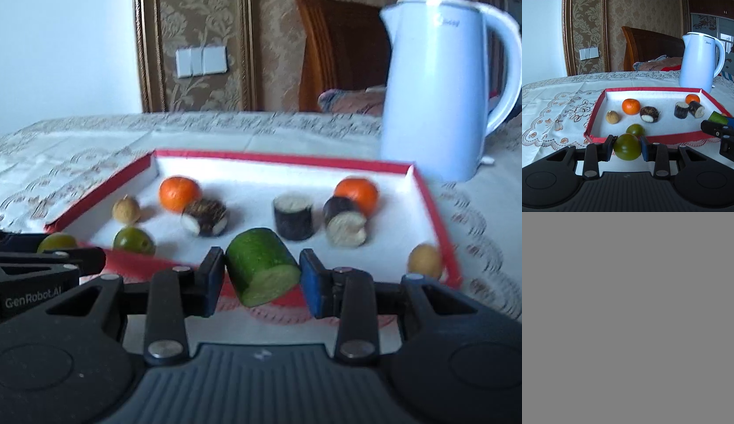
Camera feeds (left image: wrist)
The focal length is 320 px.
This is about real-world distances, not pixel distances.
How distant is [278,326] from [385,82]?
1438 mm

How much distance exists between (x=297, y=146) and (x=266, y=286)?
1.250 ft

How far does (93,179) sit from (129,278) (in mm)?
236

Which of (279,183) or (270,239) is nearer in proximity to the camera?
(270,239)

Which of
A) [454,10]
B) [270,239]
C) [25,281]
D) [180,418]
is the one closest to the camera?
[180,418]

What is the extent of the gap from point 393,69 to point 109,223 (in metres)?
0.391

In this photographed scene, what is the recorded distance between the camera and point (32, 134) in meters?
0.649

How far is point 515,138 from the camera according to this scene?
1.674 ft

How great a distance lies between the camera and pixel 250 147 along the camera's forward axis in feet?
1.621

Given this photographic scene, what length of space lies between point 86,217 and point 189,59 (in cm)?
83.9

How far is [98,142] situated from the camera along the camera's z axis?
0.554 m

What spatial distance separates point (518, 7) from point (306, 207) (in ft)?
12.247

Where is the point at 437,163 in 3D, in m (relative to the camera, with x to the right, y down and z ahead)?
(0.223, -0.056, 0.367)

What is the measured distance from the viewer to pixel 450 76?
31.9 cm

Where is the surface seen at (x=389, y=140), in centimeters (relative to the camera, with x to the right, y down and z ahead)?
(17.4, -9.4, 41.1)

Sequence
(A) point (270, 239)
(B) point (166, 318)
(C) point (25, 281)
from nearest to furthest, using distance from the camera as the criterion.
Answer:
(B) point (166, 318)
(C) point (25, 281)
(A) point (270, 239)

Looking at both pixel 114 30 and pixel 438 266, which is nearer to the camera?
pixel 438 266

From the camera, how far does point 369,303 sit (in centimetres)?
7.7

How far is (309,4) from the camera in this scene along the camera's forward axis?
1082 mm

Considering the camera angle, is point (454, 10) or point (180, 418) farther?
point (454, 10)

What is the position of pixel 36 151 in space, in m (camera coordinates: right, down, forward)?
(-0.442, -0.105, 0.528)

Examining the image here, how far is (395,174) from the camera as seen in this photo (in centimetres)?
33.4

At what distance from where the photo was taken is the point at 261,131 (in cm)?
56.1
